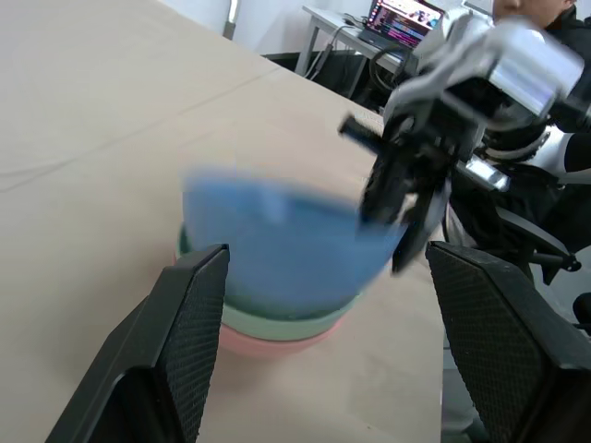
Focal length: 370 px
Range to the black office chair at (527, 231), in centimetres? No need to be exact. 87 centimetres.
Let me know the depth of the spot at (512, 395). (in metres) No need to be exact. It's about 0.06 metres away.
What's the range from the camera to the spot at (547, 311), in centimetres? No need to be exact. Looks like 6 centimetres.
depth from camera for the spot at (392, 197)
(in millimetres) Roughly 236 millimetres.
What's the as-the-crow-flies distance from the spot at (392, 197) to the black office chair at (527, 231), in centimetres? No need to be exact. My estimate is 81 centimetres.
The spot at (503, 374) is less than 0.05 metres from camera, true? Nope.
